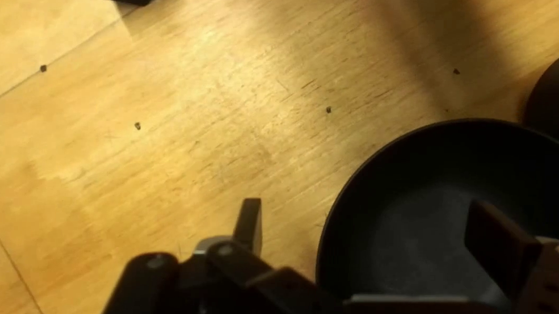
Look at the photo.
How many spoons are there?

There are no spoons in view.

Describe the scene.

A dark gripper reaches in from the bottom of the view over a light wooden surface. A black bowl sits at the lower right, with another dark rounded object cut off at the right edge. A few small dark specks are scattered on the wood.

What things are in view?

Black bowl, gripper, wooden surface, small dark specks, dark rounded object at the edge

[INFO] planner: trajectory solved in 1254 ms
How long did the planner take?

1254 ms

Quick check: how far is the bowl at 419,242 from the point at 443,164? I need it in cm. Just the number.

5.8

